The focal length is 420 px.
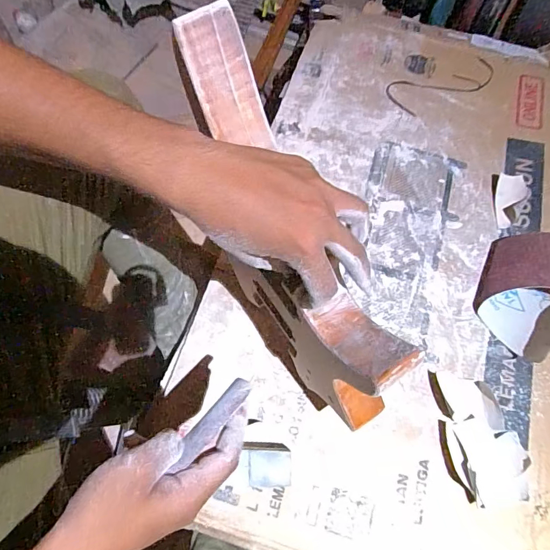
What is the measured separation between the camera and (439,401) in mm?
547

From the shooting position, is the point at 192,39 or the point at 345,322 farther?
the point at 345,322

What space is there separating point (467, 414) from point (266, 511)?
0.924 feet

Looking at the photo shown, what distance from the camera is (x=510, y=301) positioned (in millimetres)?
597

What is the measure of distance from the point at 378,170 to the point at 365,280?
0.429m

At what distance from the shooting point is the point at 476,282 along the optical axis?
0.616 m

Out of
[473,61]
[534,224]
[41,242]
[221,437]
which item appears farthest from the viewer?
[473,61]

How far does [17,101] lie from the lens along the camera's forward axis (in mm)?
251

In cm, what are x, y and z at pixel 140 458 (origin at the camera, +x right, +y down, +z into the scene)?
(-9.2, 12.5, 28.3)

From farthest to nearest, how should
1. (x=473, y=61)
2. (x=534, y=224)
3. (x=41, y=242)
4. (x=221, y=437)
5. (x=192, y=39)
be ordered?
(x=473, y=61)
(x=534, y=224)
(x=41, y=242)
(x=221, y=437)
(x=192, y=39)

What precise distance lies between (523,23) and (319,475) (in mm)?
1268

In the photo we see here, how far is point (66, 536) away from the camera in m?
0.262

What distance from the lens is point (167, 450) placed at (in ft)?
0.974

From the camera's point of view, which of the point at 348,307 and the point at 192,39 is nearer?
the point at 192,39

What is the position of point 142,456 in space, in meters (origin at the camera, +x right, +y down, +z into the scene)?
(-0.090, 0.124, 0.284)

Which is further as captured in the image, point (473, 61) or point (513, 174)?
point (473, 61)

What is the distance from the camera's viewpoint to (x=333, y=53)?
78.6 cm

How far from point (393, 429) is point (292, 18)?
1.196m

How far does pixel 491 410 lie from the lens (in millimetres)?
530

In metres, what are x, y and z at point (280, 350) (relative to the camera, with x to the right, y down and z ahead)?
(0.007, 0.105, 0.580)

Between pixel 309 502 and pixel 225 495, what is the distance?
10.0 centimetres

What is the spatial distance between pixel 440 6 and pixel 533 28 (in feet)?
0.845

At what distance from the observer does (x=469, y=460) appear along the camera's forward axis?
510 mm
